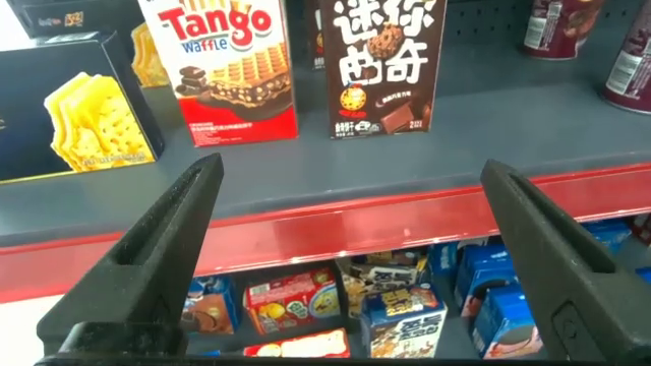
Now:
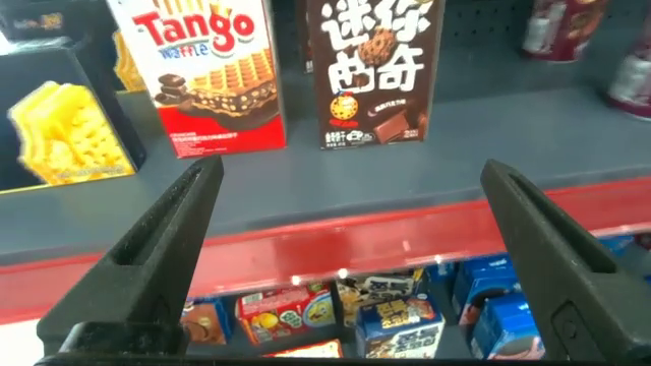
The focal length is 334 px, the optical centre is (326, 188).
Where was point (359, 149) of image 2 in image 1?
[367, 139]
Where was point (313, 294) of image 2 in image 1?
[319, 285]
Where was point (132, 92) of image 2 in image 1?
[148, 86]
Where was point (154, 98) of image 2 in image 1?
[175, 89]
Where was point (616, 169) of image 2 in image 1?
[610, 156]
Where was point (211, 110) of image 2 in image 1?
[228, 101]
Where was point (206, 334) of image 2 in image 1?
[215, 325]
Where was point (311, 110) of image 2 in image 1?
[321, 102]
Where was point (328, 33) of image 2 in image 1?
[339, 27]
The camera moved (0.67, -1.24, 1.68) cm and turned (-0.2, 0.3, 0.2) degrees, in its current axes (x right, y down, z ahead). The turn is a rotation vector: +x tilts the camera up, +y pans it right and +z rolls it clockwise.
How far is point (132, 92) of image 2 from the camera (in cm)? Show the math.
In image 1: (148, 86)
Lens distortion: small
Without the rotation = (148, 86) rotated by (0.2, -0.3, -0.2) degrees = (145, 85)
Shift in x = 145 - 132 = 13 px
Pixels from centre = 145 - 326 = -181 px
Depth = (focal length * move right - pixels from centre * move ahead) / shift = (334 * 0.67 - (-181) * 1.68) / 13 = (223.78 - (-304.08)) / 13 = 527.86 / 13 = 40.6 cm
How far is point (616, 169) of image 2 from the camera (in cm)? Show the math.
In image 1: (610, 156)
Lens distortion: small
Without the rotation = (610, 156) rotated by (0.2, -0.3, -0.2) degrees = (607, 154)
Shift in y = 154 - 169 = -15 px
Pixels from centre = 154 - 188 = -34 px
Depth = (focal length * move down - pixels from centre * move ahead) / shift = (334 * (-1.24) - (-34) * 1.68) / (-15) = (-414.16 - (-57.12)) / (-15) = -357.04 / (-15) = 23.8 cm
